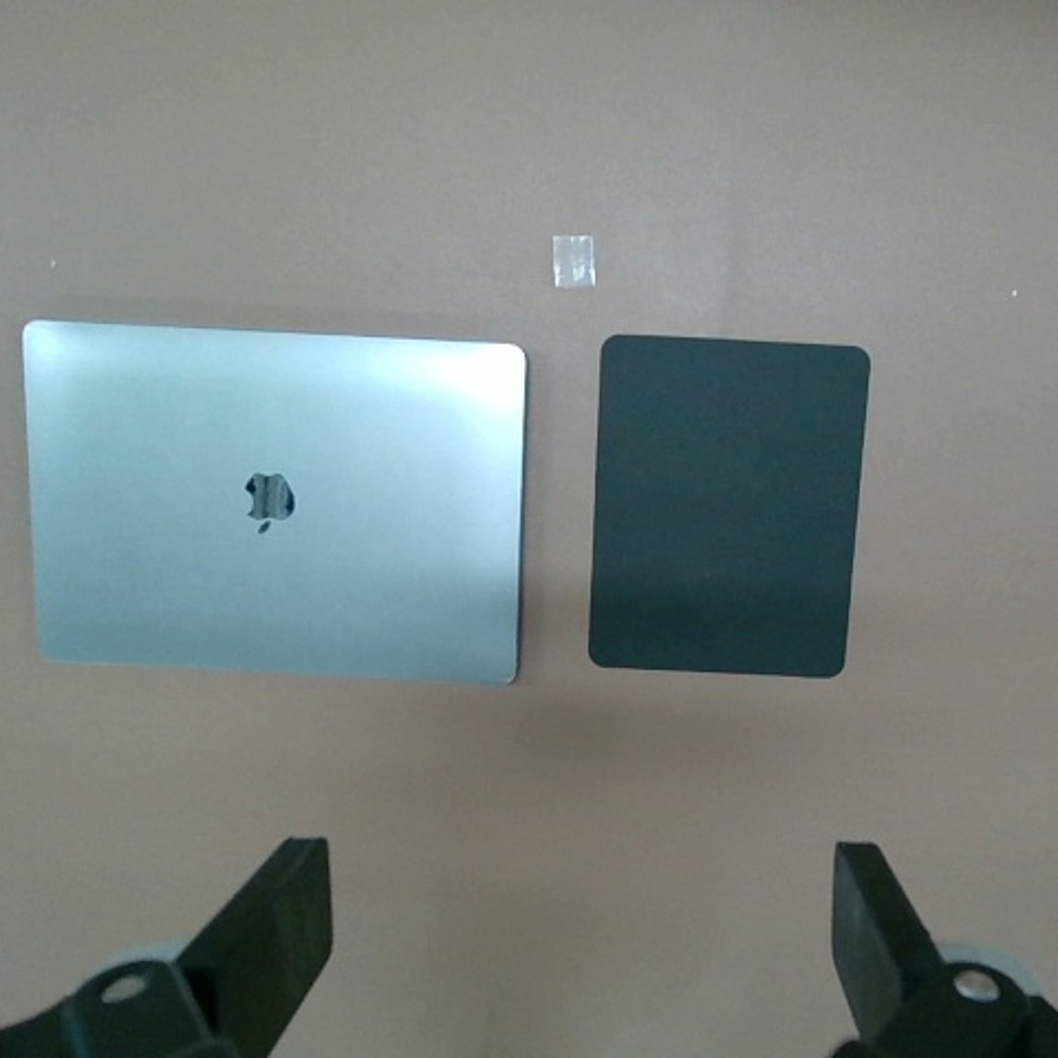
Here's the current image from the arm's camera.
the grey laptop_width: 0.21 m
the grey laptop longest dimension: 0.30 m
